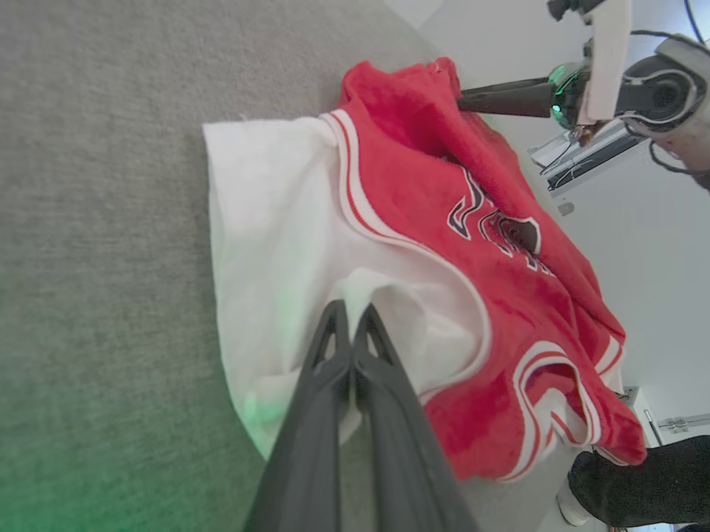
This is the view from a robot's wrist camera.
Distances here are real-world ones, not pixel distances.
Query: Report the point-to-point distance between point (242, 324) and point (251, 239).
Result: 1.0 inches
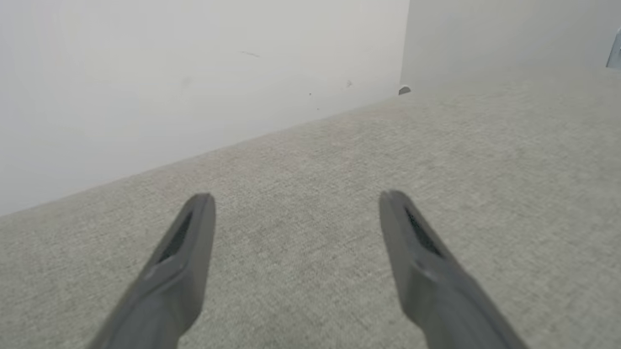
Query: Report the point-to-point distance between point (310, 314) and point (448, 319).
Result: 3.8 inches
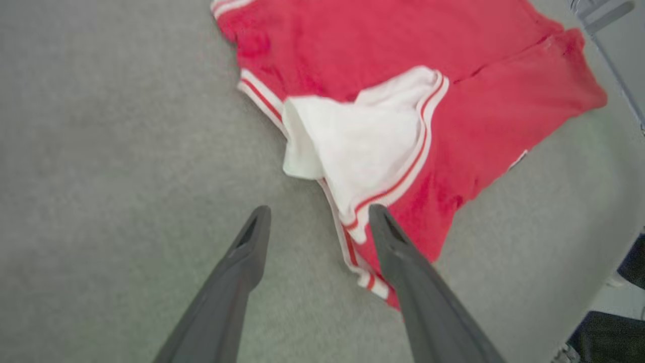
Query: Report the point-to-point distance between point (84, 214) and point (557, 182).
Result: 19.1 inches
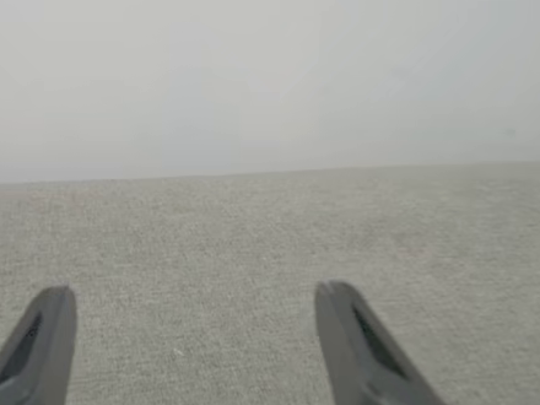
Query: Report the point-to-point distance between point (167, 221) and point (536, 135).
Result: 22.5 inches
